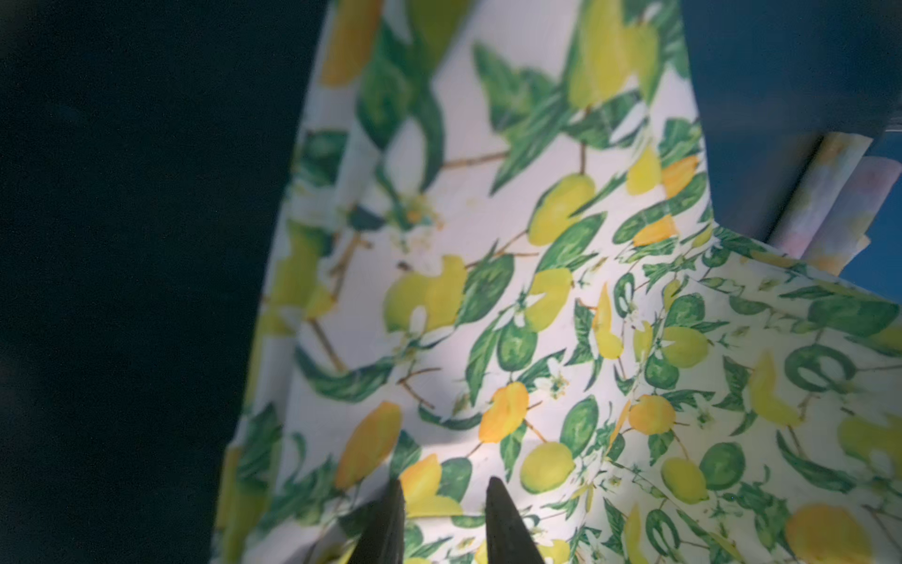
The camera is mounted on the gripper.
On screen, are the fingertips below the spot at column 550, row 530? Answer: No.
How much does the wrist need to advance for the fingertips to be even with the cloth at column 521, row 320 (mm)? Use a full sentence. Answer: The gripper's remaining advance to be level with the cloth at column 521, row 320 is 19 mm.
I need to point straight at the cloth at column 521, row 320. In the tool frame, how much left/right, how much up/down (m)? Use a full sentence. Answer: The alignment correction needed for the cloth at column 521, row 320 in the end effector's frame is 0.022 m to the right and 0.038 m up.
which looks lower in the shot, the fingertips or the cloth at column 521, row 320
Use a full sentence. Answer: The fingertips are lower in the shot.
